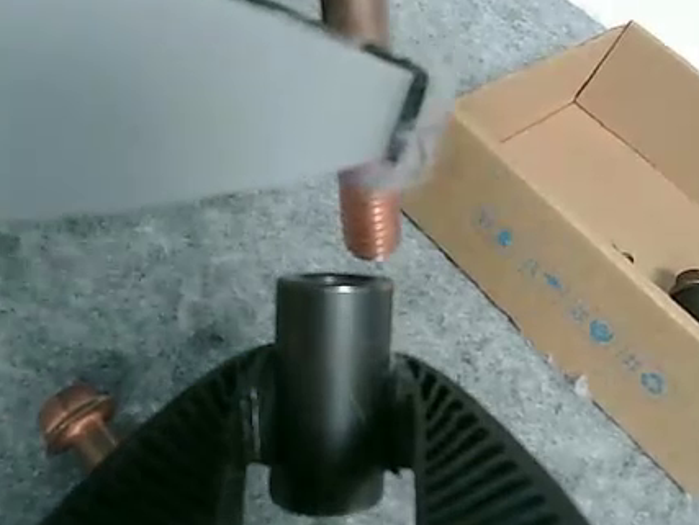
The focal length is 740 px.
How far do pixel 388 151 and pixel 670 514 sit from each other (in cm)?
18.9

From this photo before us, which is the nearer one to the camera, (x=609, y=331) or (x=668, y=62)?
(x=609, y=331)

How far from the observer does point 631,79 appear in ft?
1.12

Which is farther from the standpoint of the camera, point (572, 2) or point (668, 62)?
point (572, 2)

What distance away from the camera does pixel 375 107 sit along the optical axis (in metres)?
0.09

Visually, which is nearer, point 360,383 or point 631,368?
point 360,383

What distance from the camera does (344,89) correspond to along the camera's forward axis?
0.08 meters

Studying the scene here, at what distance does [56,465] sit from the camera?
0.19 metres

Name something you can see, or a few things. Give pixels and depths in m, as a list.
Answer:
- black sleeve [336, 329]: 0.111 m

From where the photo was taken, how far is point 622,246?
1.012 feet

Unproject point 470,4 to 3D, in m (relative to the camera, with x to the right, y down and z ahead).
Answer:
(0.067, -0.144, 0.405)

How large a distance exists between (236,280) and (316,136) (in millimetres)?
162

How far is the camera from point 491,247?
25.4 cm

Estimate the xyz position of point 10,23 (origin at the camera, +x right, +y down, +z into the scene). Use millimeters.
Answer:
(-21, -15, 45)

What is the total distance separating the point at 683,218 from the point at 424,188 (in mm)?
144

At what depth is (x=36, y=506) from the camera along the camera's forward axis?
179 millimetres

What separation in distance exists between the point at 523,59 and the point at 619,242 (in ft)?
0.42

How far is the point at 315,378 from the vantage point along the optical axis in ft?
0.37
